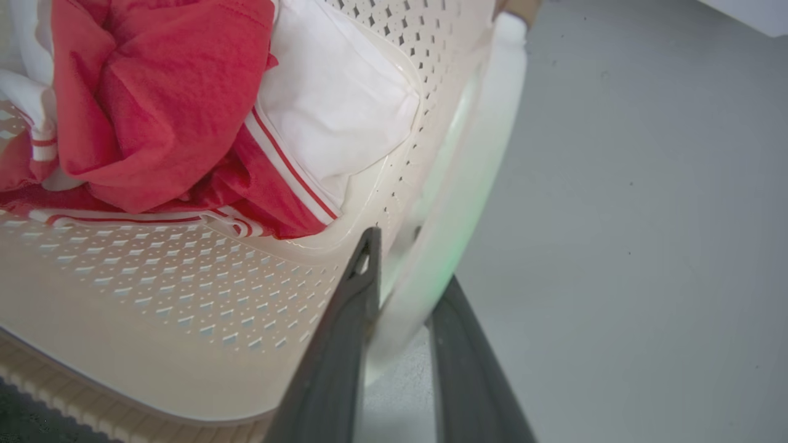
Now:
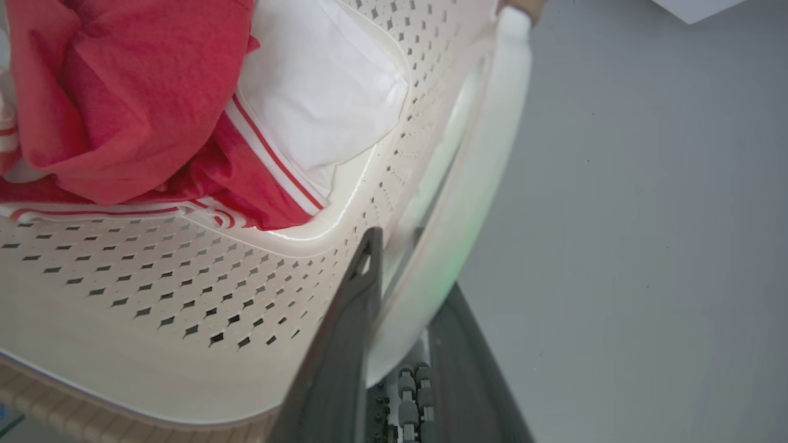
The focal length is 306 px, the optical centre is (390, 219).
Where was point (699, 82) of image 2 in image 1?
out of view
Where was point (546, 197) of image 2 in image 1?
[580, 322]
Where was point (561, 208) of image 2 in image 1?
[604, 337]
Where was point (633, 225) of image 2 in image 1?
[713, 354]
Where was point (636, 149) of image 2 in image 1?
[716, 243]
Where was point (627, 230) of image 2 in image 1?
[705, 362]
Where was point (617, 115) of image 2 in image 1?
[685, 195]
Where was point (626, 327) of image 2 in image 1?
out of view
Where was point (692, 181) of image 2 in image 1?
out of view
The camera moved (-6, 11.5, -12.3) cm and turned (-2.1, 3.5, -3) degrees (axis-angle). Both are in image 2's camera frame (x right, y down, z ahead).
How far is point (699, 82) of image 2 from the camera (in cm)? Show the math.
Same point in image 1: out of view, so can't triangulate
Depth ≈ 36.7 cm
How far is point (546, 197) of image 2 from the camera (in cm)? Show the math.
Same point in image 1: (580, 322)
Lens distortion: small
Corrected for the turn = (580, 322) rotated by (2.1, -3.5, 3) degrees = (548, 315)
Shift in y = 315 - 197 = 118 px
Pixels from centre = 315 - 219 = 96 px
Depth = (focal length · move down - pixels from centre · move ahead) / shift = (306 · 11.5 - 96 · (-12.3)) / 118 = (3519 - (-1180.8)) / 118 = 4699.8 / 118 = 39.8 cm
